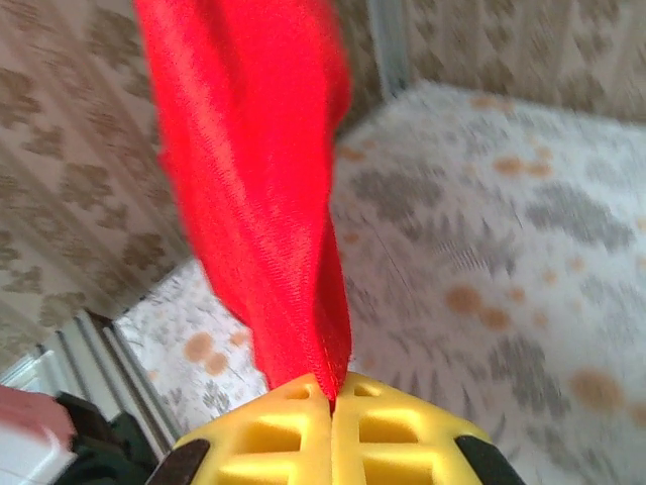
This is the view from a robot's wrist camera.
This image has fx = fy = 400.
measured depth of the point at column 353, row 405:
74 millimeters
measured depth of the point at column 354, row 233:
560 millimeters
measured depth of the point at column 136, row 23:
495 millimeters
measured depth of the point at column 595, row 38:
542 millimeters
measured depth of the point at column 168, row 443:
428 millimeters
